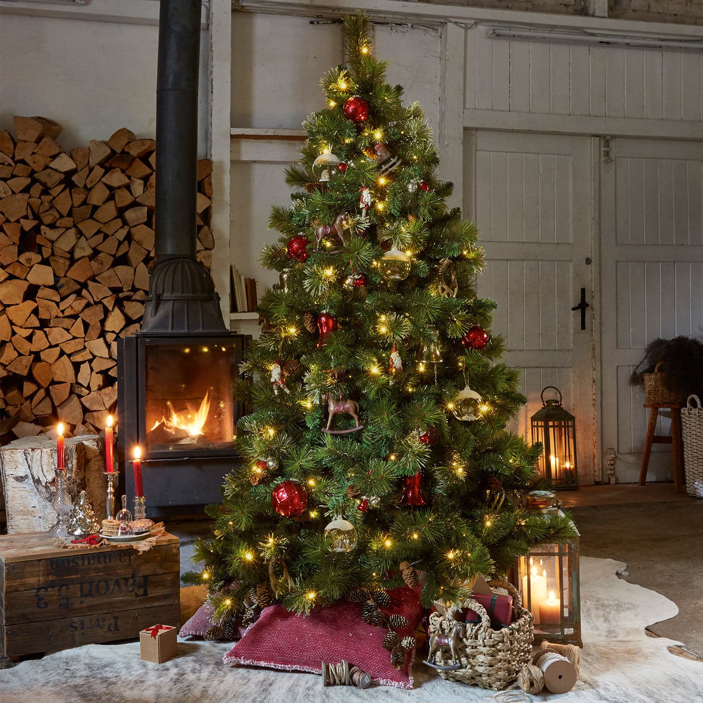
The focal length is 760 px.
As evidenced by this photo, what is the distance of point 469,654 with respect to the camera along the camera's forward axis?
2.02 metres

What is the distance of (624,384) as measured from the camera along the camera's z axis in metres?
4.93

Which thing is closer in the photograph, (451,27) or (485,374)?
(485,374)

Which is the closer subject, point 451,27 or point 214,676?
point 214,676

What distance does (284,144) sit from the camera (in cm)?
432

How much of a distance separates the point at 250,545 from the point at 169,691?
0.49 metres

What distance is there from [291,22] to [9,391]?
101 inches

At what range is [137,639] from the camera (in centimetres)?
238

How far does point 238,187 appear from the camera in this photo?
14.2ft

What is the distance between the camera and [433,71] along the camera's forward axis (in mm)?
4586

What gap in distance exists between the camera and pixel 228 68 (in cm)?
416

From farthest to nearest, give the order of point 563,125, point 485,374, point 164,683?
point 563,125, point 485,374, point 164,683

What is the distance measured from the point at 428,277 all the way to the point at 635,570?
1.56 metres

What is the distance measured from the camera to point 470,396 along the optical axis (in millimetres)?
2314

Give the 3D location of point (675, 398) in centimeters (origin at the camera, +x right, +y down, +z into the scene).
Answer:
(198, 29, 467)

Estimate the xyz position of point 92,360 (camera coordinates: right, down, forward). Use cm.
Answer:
(-134, 5, 395)

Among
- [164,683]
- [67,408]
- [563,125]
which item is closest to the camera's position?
[164,683]

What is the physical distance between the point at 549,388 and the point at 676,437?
805 millimetres

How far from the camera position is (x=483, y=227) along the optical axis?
15.6 feet

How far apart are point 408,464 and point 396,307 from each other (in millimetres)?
490

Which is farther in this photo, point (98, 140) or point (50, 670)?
point (98, 140)

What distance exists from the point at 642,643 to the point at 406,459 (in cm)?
95

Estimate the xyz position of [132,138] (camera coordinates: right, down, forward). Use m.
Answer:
(-1.15, -1.11, 4.00)
